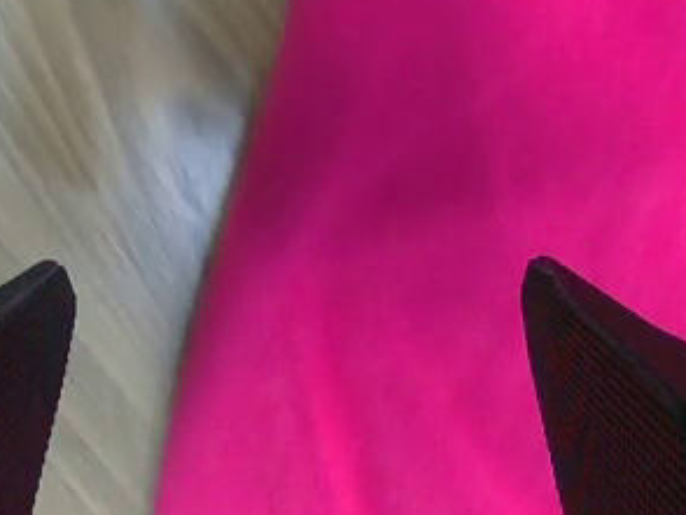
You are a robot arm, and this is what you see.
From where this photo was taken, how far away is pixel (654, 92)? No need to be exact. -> Relative to the camera, pixel (654, 92) sits at a depth of 16 cm.
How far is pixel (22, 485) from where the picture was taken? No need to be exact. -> The picture puts pixel (22, 485) at a depth of 13 cm.
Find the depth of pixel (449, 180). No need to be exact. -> From where the picture was taken, pixel (449, 180) is about 17 cm away.
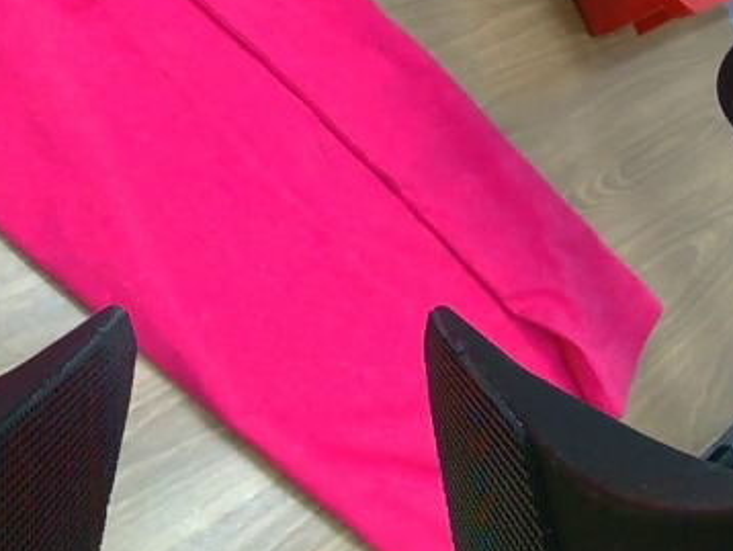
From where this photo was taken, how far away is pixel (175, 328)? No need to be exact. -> Relative to the camera, pixel (175, 328) sits at a depth of 34 cm.
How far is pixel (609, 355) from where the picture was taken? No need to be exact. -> The picture puts pixel (609, 355) at a depth of 50 cm.
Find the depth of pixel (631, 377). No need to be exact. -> From where the picture was taken, pixel (631, 377) is about 52 cm away.
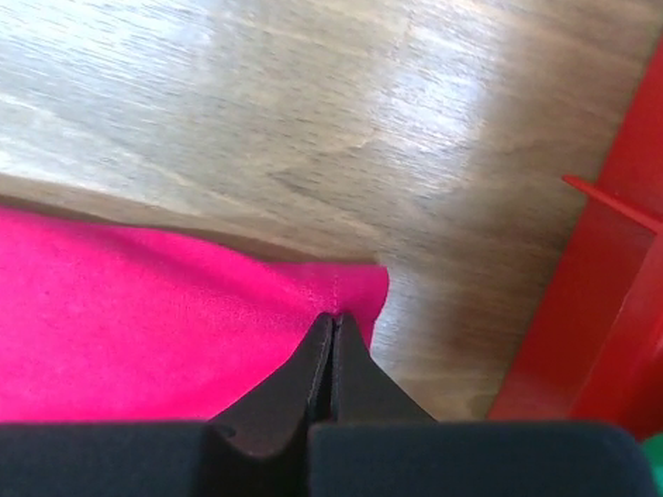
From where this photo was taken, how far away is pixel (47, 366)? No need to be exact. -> Relative to the camera, pixel (47, 366) sits at a depth of 17 cm.
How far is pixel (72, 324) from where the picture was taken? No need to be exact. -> The picture puts pixel (72, 324) at a depth of 17 cm.
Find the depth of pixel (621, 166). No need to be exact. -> From where the picture was taken, pixel (621, 166) is about 14 cm away.
